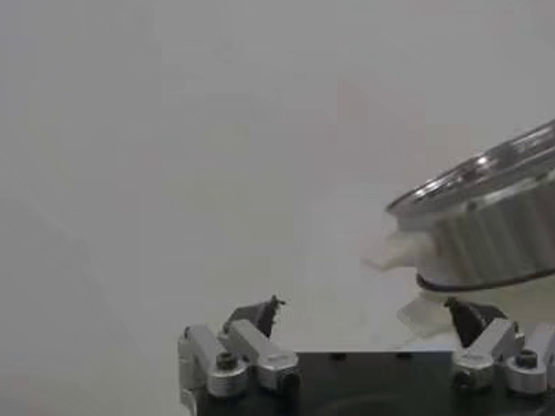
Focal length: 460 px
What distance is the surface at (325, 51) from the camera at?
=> About 0.674 m
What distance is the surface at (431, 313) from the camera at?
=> About 0.349 m
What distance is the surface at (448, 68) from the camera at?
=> About 0.685 m
